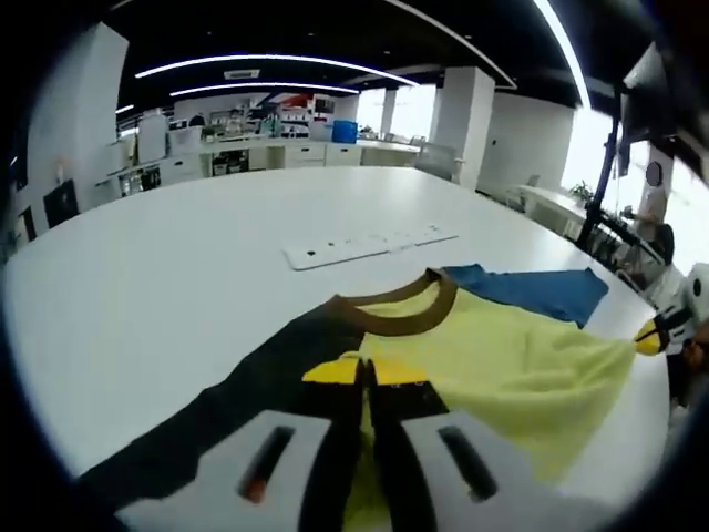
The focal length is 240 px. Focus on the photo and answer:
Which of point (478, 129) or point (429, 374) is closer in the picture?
point (429, 374)

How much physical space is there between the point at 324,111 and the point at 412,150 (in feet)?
9.21

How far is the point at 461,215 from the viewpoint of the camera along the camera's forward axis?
0.50 metres

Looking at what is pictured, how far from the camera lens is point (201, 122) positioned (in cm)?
378.3

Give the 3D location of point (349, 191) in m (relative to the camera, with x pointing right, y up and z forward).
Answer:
(-0.034, 0.167, 0.550)

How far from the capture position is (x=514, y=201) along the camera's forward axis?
2.44 m

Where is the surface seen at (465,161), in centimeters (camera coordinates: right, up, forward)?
(177.0, 170.8, 350.9)

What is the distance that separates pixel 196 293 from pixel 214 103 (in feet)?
21.58

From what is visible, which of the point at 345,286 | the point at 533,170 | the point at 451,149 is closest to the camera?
the point at 345,286

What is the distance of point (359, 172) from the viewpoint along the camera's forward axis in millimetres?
775

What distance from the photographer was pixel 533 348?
17.1 cm

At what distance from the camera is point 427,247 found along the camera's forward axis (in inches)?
13.33

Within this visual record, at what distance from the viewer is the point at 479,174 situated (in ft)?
12.95

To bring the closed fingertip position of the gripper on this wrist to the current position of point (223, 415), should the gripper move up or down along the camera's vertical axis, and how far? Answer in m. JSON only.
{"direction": "down", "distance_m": 0.047}

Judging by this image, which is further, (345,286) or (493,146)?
(493,146)

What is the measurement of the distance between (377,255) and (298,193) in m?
0.29

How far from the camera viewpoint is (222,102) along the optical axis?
13.425 ft

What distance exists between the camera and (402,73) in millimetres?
4106

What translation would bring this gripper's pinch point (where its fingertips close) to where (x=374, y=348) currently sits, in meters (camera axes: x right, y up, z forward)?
(0.011, -0.018, 0.048)

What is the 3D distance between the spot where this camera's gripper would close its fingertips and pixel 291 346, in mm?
62

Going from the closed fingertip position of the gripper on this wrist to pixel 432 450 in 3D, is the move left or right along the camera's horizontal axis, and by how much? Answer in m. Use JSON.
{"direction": "right", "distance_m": 0.023}

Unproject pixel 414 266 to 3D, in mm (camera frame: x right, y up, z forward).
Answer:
(65, -8, 290)

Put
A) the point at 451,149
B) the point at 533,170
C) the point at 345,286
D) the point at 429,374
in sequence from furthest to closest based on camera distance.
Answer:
the point at 533,170
the point at 451,149
the point at 345,286
the point at 429,374

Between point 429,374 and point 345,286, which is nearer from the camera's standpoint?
point 429,374

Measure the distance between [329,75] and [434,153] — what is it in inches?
183.82

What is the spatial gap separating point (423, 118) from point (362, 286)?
5727 millimetres

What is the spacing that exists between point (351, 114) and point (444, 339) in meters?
7.25
